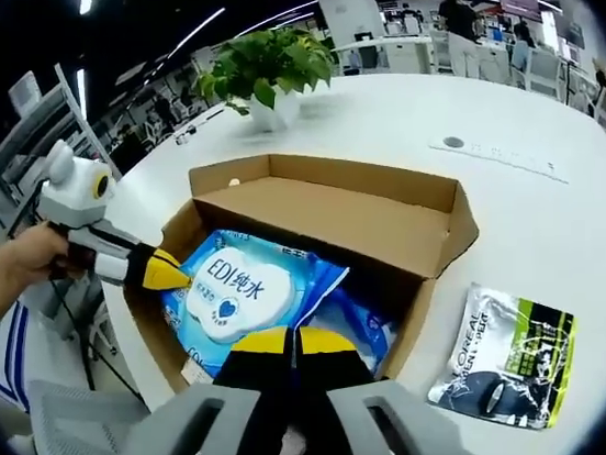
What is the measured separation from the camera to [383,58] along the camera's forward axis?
329.3cm

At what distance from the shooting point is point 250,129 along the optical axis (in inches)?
27.59

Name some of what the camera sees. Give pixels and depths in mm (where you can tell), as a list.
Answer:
- table [556, 219]
- plant [265, 70]: 450 mm
- box [424, 285]: 119 mm
- pack [243, 290]: 160 mm

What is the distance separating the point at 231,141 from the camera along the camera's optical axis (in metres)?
0.68

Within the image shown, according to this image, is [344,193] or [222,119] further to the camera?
[222,119]

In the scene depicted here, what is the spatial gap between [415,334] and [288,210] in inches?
6.43

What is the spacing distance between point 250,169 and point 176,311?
9.77 inches

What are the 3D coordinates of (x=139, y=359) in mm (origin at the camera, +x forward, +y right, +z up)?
(230, -231, -192)

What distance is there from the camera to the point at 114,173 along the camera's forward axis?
145.8 cm

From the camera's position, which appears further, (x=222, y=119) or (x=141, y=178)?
(x=222, y=119)

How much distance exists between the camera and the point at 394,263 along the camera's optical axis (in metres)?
0.14

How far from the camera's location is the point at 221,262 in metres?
0.19

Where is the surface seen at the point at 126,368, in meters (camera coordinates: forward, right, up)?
(1.003, -1.180, -0.970)

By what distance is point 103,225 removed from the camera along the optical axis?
0.600 ft

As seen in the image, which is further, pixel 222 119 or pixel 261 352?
pixel 222 119

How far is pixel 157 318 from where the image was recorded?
8.52 inches

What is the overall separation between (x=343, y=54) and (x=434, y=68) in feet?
6.67

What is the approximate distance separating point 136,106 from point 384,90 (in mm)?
6540
